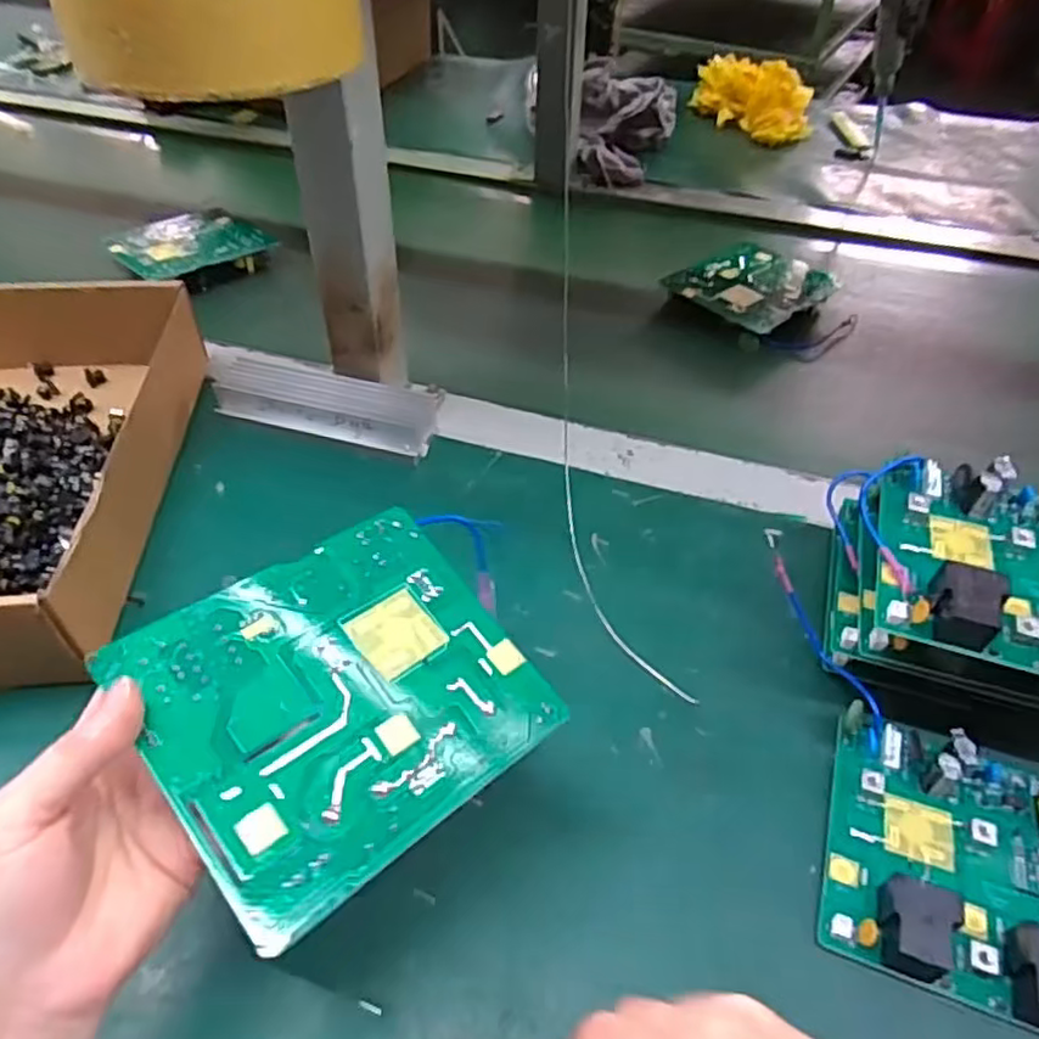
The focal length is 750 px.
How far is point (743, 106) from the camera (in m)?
0.959
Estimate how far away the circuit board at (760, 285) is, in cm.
67.8
